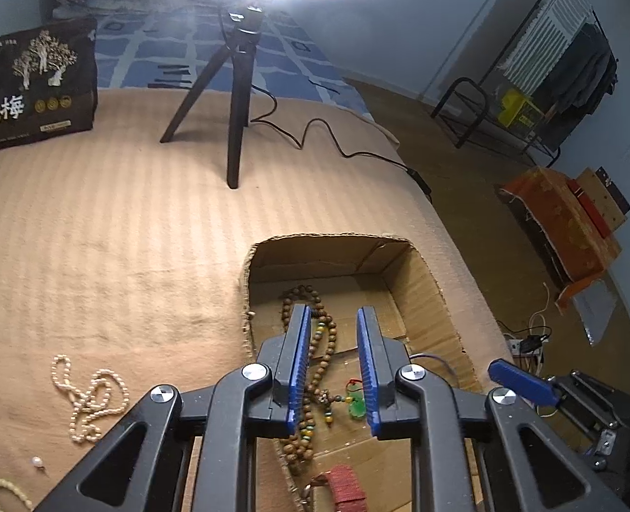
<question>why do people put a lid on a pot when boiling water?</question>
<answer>it traps the heat so the water boils faster.</answer>
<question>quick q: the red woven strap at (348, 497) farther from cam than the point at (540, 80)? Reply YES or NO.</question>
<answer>NO</answer>
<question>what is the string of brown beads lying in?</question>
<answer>box</answer>
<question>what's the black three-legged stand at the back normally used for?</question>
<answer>holding a camera or light steady</answer>
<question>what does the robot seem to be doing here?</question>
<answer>it seems to be moving beaded jewelry into or out of a cardboard box.</answer>
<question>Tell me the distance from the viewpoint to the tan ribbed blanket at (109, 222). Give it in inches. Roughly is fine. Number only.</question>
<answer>10</answer>
